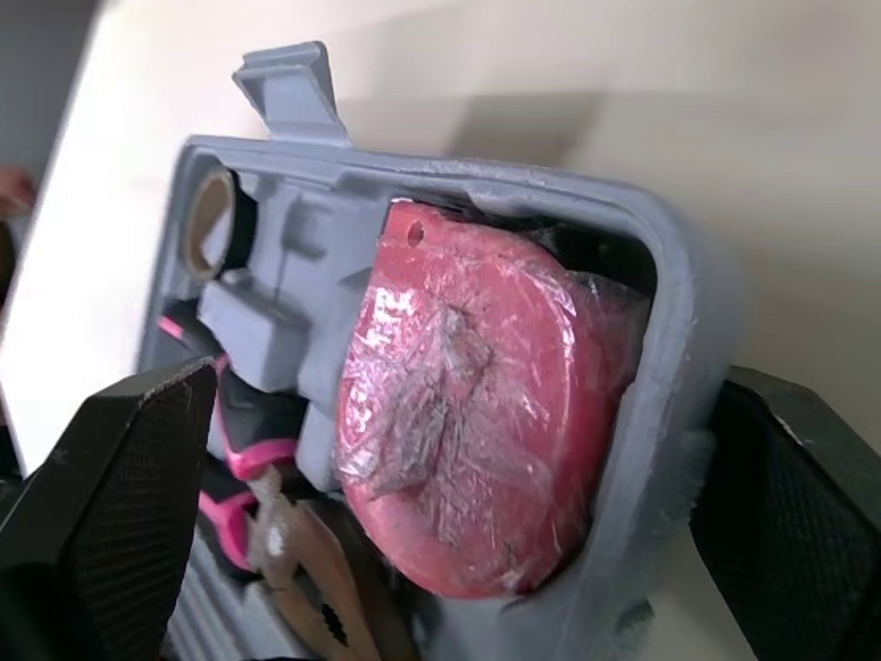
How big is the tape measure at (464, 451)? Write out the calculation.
Physical size ≈ 5.5 cm
Edge pixels: (425, 588), (528, 234)
Apparent size = sqrt((528 - 425)^2 + (588 - 234)^2) = 369 px
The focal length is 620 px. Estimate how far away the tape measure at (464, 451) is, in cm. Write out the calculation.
Depth = focal length * physical size / apparent size = 620 * 5.5 / 369 = 9.2 cm
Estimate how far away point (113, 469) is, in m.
0.06
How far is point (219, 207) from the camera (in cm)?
20.3
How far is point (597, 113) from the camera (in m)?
0.12
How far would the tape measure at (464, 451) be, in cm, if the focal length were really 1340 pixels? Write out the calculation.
Depth = focal length * physical size / apparent size = 1340 * 5.5 / 369 = 20.0 cm
